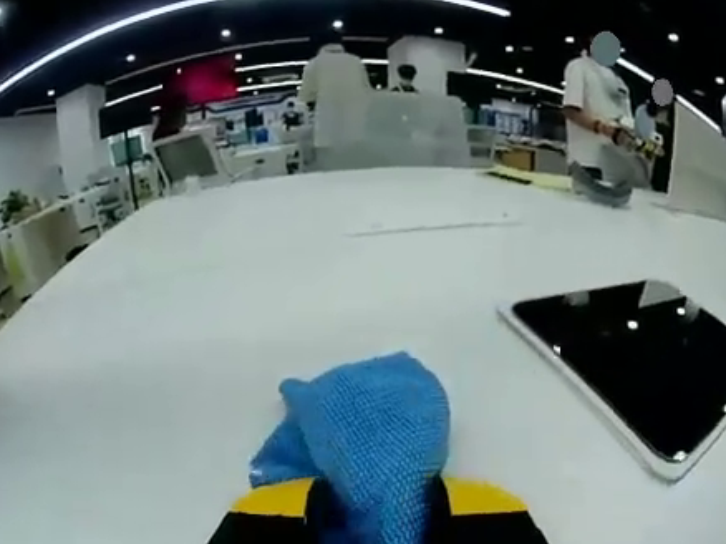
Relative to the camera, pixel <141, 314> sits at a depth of 10.3 inches.
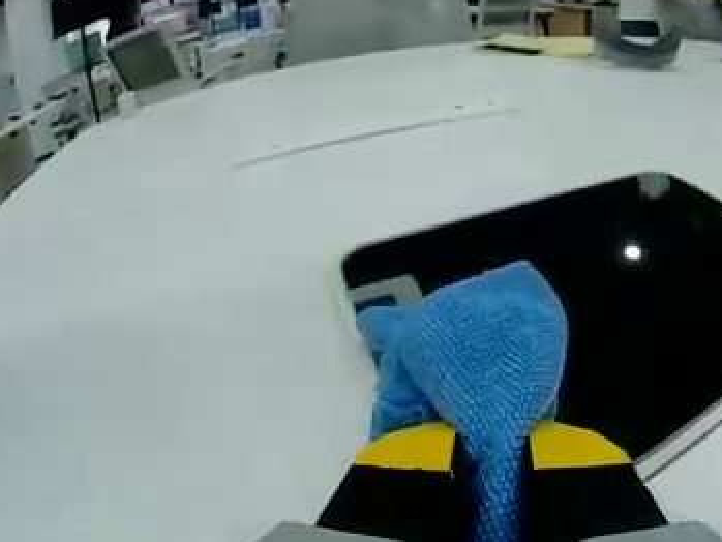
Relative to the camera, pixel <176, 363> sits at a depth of 7.6 inches.
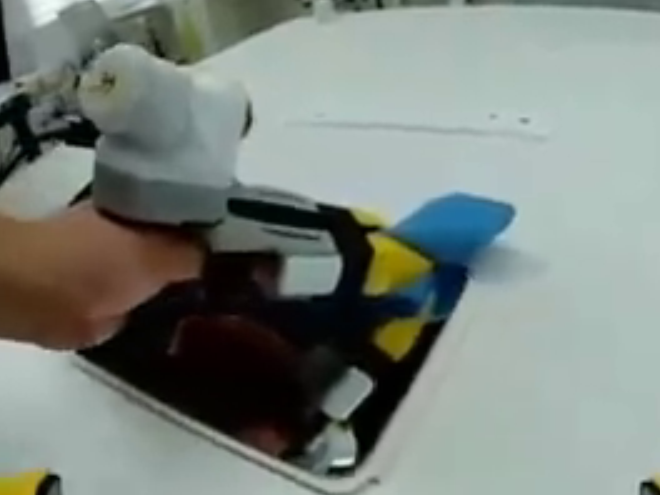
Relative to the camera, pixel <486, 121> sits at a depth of 19.1 inches.
